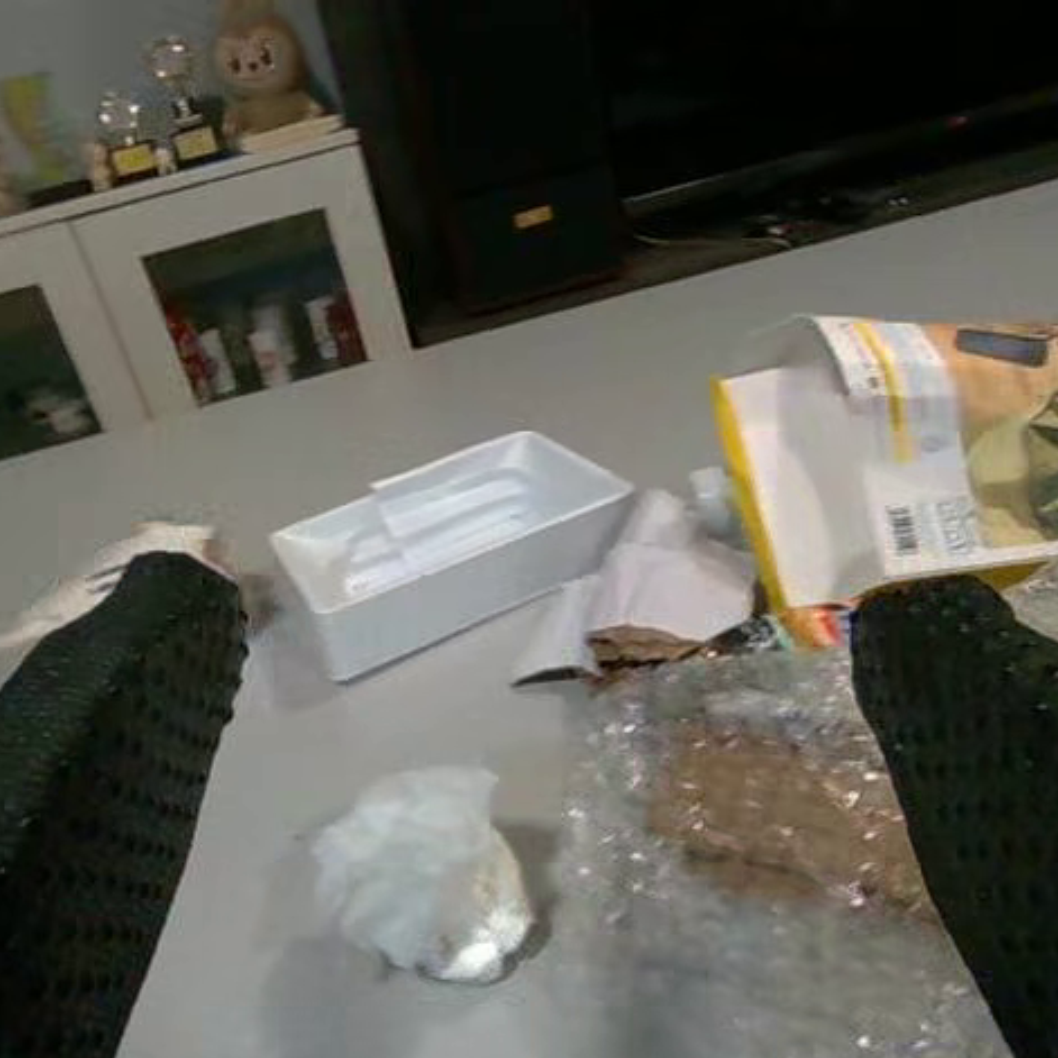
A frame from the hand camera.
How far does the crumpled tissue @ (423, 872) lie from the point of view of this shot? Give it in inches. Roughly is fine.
9 in
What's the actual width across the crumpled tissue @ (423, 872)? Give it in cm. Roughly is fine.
5 cm
